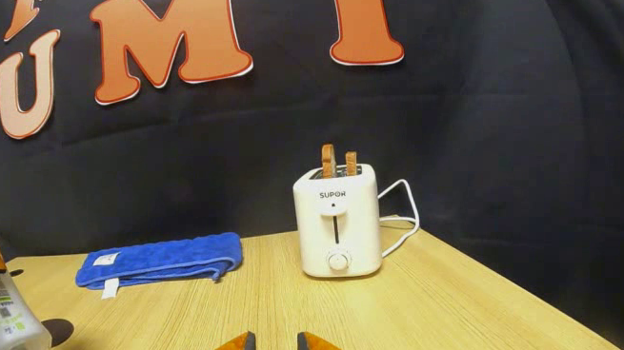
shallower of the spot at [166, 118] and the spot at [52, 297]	spot at [52, 297]
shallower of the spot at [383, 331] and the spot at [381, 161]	spot at [383, 331]
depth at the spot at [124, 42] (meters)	0.58
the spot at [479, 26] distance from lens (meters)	0.53
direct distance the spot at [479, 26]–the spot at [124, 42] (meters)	0.81
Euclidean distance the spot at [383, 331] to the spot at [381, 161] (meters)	0.45
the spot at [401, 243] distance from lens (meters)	0.55
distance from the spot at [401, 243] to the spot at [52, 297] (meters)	0.71
